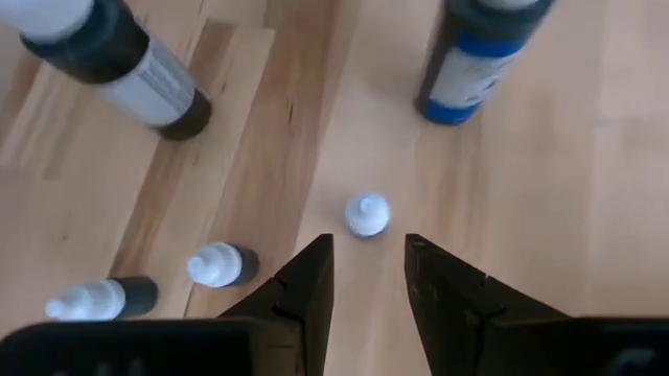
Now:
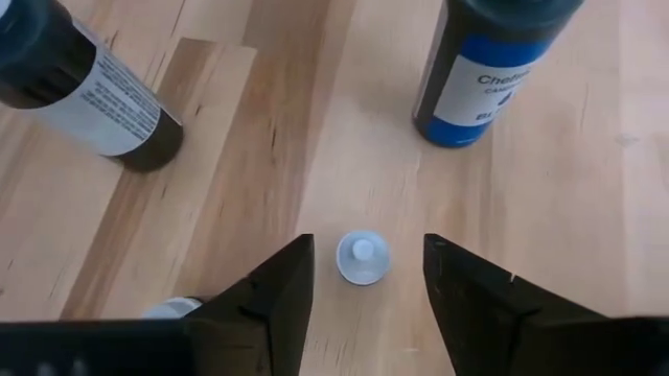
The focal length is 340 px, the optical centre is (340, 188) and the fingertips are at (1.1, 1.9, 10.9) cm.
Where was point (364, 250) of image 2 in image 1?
[369, 206]
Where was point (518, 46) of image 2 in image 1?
[499, 42]
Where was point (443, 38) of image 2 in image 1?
[439, 33]
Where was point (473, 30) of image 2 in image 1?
[462, 29]
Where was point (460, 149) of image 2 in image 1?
[453, 126]
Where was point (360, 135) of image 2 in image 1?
[367, 110]
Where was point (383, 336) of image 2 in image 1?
[380, 287]
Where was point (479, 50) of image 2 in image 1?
[468, 45]
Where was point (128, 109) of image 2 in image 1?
[171, 87]
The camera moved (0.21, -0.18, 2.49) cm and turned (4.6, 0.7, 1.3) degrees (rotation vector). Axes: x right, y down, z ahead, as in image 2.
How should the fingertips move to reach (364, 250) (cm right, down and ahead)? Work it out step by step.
Match in image 1: (369, 206)
Lens distortion: small
Corrected for the turn = (369, 206) rotated by (-4.6, -0.7, -1.3) degrees = (366, 233)
Disparity in y = 233 - 250 = -17 px
Pixels from centre = 233 - 188 = 45 px
Depth = (focal length * move down - pixels from centre * move ahead) / disparity = (340 * (-0.18) - 45 * 2.49) / (-17) = (-61.2 - 112.05) / (-17) = -173.25 / (-17) = 10.2 cm
Right of the camera = (x - centre x) * depth / focal length = (364 - 340) * 10.2 / 340 = 0.7 cm
Down from the camera = (y - centre y) * depth / focal length = (250 - 188) * 10.2 / 340 = 1.9 cm
From the fingertips = (right, down, depth) - fingertips = (0.7, 1.9, 10.2) - (1.1, 1.9, 10.9) = (-0.4, 0.0, -0.7) cm
If I closed now, would that point be between the fingertips? yes
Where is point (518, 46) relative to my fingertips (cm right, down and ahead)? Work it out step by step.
Match in image 1: (499, 42)
Lens distortion: small
Corrected for the turn = (499, 42) rotated by (-4.6, -0.7, -1.3) degrees = (486, 71)
Disparity in x = 486 - 518 = -32 px
Pixels from centre = 486 - 340 = 146 px
Depth = (focal length * move right - pixels from centre * move ahead) / disparity = (340 * 0.21 - 146 * 2.49) / (-32) = (71.4 - 363.54) / (-32) = -292.14 / (-32) = 9.1 cm
Right of the camera = (x - centre x) * depth / focal length = (518 - 340) * 9.1 / 340 = 4.8 cm
Down from the camera = (y - centre y) * depth / focal length = (46 - 188) * 9.1 / 340 = -3.8 cm
From the fingertips = (right, down, depth) - fingertips = (4.8, -3.8, 9.1) - (1.1, 1.9, 10.9) = (3.7, -5.7, -1.8) cm
If I closed now, would that point be between the fingertips? no
